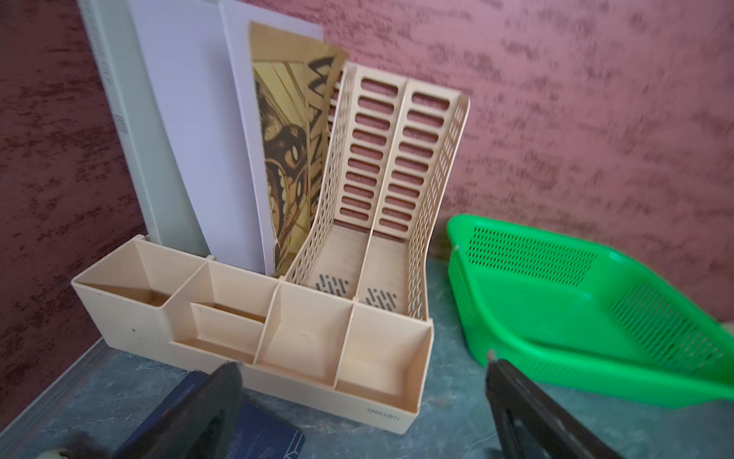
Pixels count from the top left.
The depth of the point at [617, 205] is 45 centimeters.
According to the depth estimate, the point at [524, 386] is 8 centimeters from the camera.
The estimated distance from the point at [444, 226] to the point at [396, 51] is 30 centimeters.
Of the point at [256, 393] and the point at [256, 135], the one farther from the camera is the point at [256, 393].
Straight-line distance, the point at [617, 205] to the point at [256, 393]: 62 centimeters.
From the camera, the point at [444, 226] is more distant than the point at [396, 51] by 12 centimeters.
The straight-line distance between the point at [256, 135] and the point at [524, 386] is 24 centimeters.
